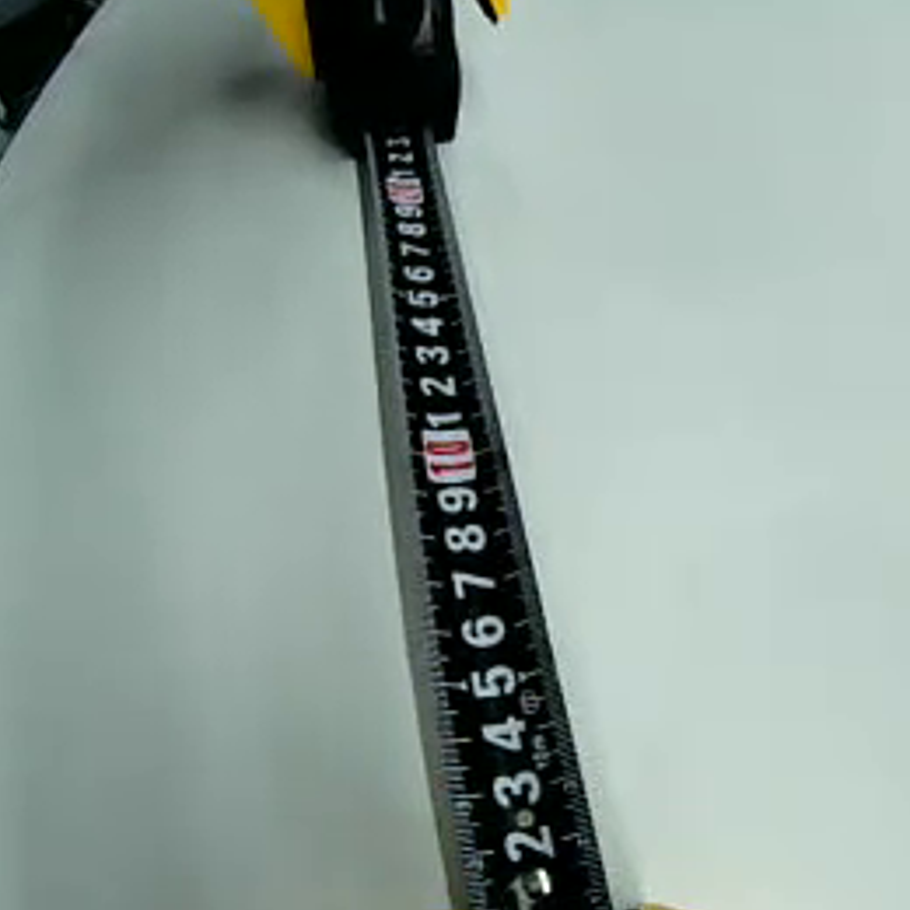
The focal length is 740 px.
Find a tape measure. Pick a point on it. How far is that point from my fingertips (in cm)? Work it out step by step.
Where the fingertips would meet: pixel (575, 886), depth ≈ 12.5 cm
Tape measure: pixel (526, 873), depth ≈ 11.7 cm
Ahead = object depth - fingertip depth = 11.7 - 12.5 = -0.8 cm
Right of the fingertips ≈ -0.8 cm
Down from the fingertips ≈ -0.7 cm
Distance = √(ahead² + right² + down²) = √((-0.8)² + (-0.8)² + (-0.7)²) = 1.3 cm
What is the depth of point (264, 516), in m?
0.163
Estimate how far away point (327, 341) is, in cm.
18.4
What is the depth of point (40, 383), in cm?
18.0
